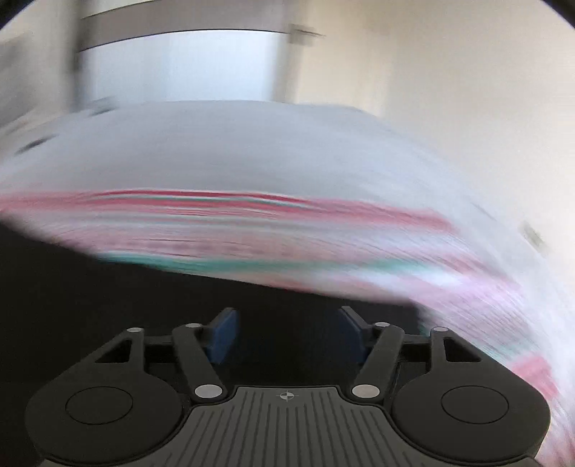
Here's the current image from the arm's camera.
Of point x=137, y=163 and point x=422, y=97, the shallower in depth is point x=137, y=163.
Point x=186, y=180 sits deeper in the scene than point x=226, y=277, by 0.14 meters.
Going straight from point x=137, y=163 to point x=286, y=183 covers 0.26 meters.
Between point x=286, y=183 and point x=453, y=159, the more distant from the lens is point x=453, y=159.
